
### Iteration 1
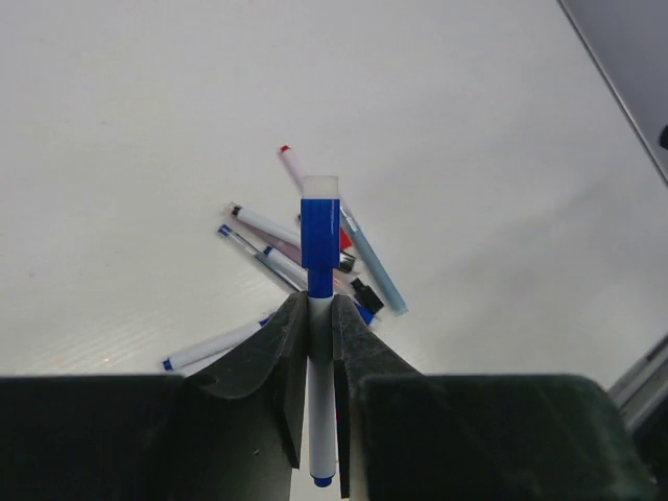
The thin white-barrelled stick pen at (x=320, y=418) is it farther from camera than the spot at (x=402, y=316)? No.
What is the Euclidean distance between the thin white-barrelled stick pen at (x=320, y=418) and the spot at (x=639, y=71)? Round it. 29 in.

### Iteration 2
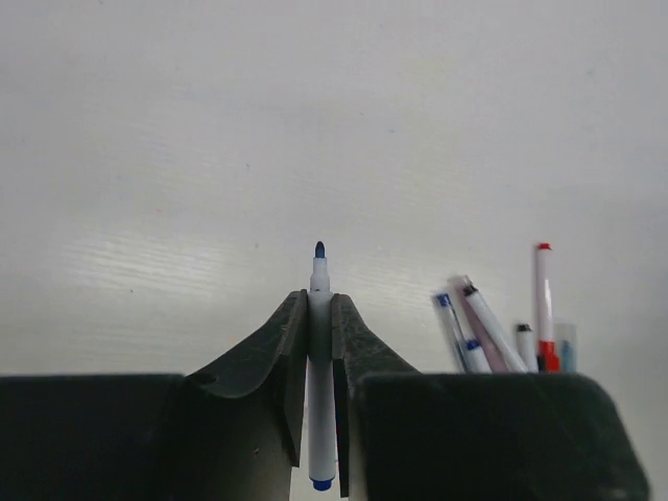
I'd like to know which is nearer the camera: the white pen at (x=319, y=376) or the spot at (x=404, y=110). The white pen at (x=319, y=376).
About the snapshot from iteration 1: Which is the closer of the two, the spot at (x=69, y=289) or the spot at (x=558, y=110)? The spot at (x=69, y=289).

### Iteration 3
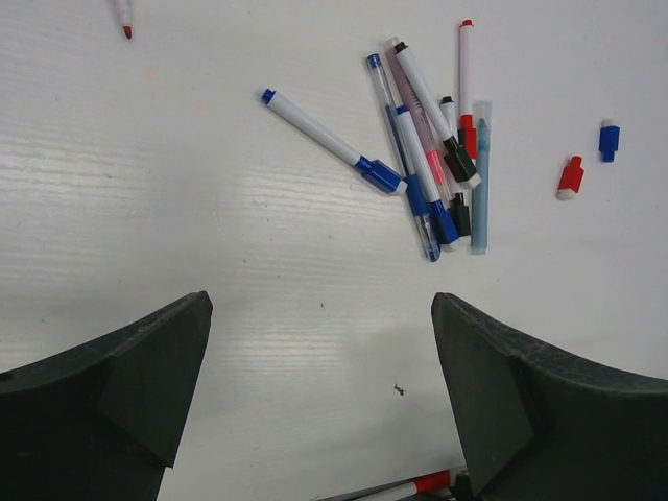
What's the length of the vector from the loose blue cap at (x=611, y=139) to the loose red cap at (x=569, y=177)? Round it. 3 in.
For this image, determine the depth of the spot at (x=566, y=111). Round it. 14 in.
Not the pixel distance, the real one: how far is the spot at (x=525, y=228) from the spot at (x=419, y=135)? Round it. 5 in.
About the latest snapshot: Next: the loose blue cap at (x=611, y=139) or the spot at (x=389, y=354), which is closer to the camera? The spot at (x=389, y=354).

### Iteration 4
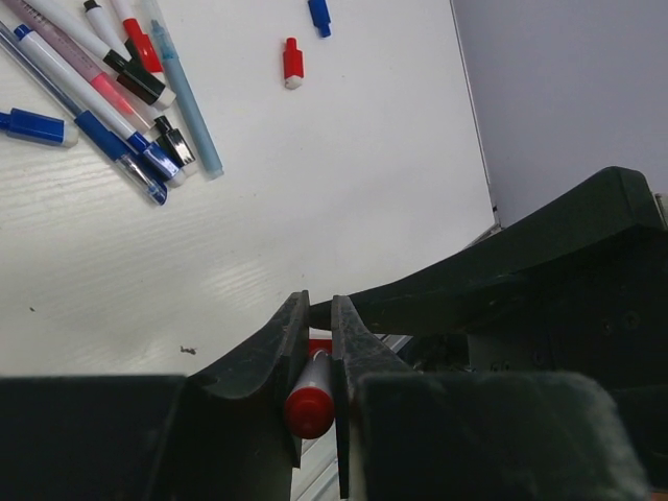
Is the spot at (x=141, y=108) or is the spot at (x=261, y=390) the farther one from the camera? The spot at (x=141, y=108).
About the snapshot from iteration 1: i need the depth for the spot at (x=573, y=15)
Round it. 23 in.

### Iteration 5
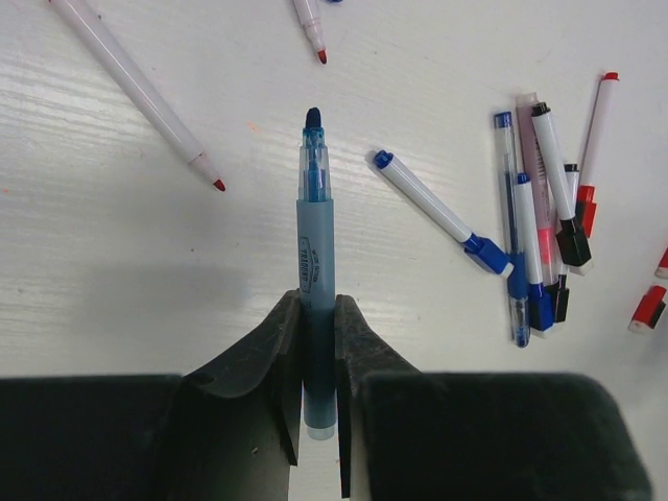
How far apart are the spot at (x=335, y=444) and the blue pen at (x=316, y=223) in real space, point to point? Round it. 6 in.
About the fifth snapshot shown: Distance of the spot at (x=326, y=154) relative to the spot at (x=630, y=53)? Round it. 10 in.
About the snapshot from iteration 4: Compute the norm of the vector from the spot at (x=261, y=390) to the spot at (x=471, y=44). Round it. 28 in.

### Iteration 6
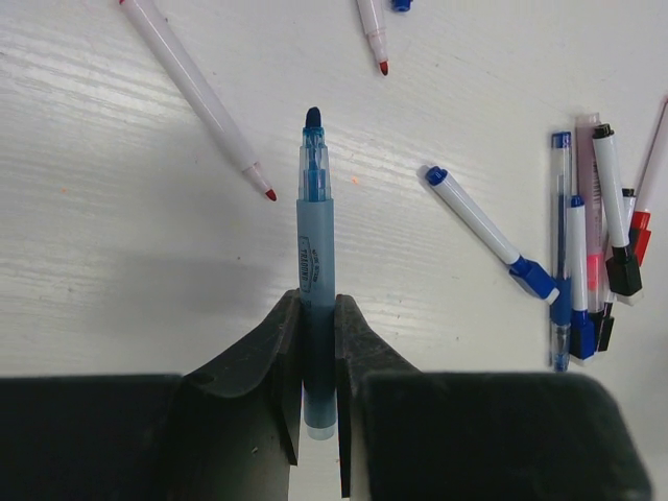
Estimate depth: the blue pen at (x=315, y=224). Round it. 5 in.
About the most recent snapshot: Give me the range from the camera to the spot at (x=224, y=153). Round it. 6 in.
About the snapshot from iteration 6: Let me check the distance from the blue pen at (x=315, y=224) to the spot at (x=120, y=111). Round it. 3 in.
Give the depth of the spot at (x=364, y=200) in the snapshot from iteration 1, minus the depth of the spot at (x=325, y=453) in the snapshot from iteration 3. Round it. 4 in.
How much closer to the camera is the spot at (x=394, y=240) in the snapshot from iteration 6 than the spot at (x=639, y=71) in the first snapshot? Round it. 15 in.
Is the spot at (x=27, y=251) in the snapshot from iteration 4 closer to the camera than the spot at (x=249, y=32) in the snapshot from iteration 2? Yes.
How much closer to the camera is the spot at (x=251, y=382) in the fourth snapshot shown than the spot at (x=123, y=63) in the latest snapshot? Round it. 3 in.
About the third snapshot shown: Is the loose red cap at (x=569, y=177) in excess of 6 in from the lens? Yes.
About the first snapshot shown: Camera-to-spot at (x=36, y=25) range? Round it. 12 in.
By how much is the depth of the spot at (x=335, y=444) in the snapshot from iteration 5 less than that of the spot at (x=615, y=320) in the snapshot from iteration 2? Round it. 3 in.
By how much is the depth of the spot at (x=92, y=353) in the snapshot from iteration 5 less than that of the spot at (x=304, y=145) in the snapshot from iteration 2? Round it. 4 in.
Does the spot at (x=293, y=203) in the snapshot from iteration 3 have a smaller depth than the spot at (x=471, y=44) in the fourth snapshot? Yes.
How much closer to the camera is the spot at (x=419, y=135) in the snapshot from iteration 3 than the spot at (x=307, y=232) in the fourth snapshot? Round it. 3 in.
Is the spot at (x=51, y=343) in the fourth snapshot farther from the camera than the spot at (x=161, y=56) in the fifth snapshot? Yes.
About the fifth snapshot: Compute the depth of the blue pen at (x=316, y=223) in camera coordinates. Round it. 5 in.
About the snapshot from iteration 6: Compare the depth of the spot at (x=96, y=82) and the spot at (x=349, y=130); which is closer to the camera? The spot at (x=96, y=82).
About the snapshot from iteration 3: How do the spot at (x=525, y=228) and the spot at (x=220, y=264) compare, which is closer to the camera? The spot at (x=220, y=264).
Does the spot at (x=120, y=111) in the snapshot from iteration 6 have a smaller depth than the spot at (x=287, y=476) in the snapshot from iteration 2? No.
